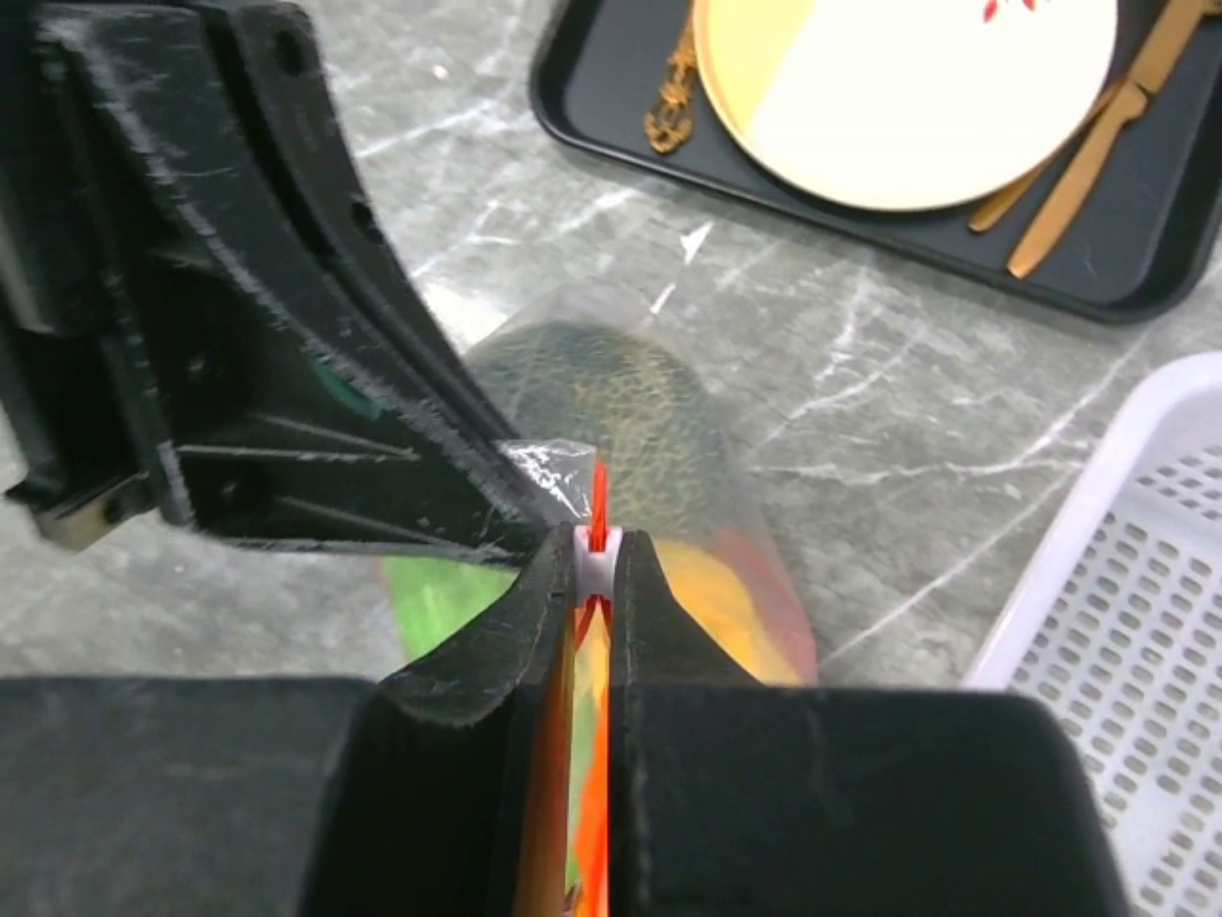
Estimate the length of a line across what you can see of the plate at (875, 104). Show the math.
True size ~ 18.5 cm
Opposite edges: (713, 106), (1089, 106)
Size in the image = 1089 - 713 = 376 px
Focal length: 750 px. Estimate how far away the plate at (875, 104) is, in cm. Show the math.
Distance = focal length * true size / size in the image = 750 * 18.5 / 376 = 36.9 cm
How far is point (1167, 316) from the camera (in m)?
0.366
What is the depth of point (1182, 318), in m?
0.365
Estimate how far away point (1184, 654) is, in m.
0.345
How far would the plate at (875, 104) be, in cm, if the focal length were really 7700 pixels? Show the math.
Distance = focal length * true size / size in the image = 7700 * 18.5 / 376 = 378.9 cm
